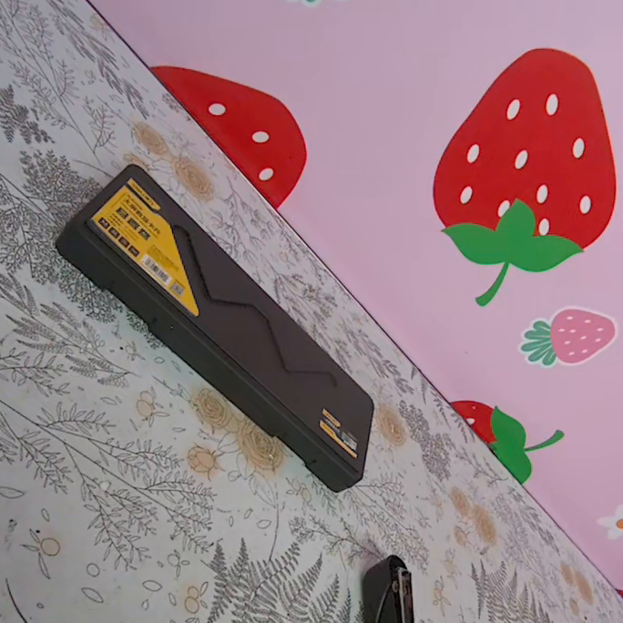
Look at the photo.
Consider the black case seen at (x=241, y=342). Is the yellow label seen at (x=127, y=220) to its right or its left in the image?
left
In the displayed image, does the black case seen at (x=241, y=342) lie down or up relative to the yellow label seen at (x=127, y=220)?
down
